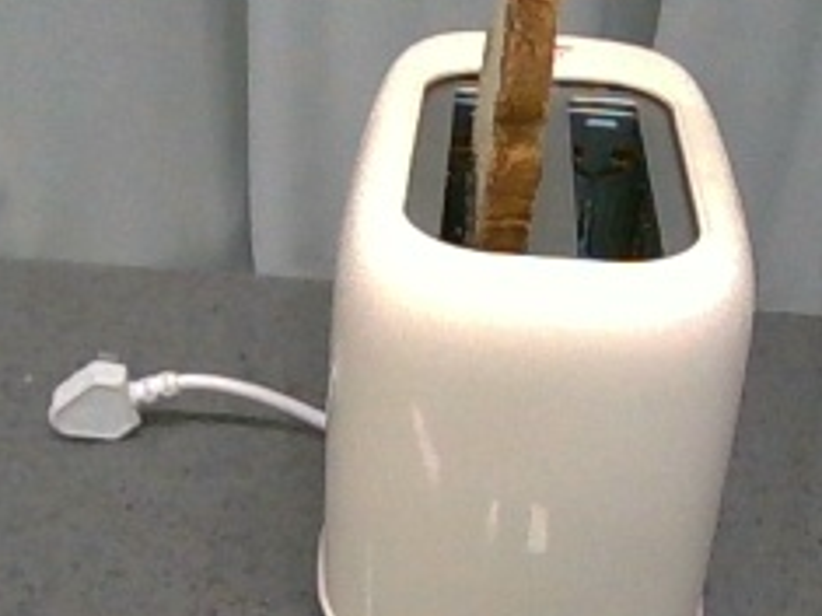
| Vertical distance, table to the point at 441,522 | 8.4 centimeters |
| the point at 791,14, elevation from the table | 15.9 centimeters |
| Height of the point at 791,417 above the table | 0.0 centimeters |
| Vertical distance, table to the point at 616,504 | 9.5 centimeters |
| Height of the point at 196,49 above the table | 12.1 centimeters |
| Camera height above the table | 35.8 centimeters |
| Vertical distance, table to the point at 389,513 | 8.2 centimeters |
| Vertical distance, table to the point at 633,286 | 16.4 centimeters |
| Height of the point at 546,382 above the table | 13.7 centimeters |
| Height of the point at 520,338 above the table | 15.0 centimeters |
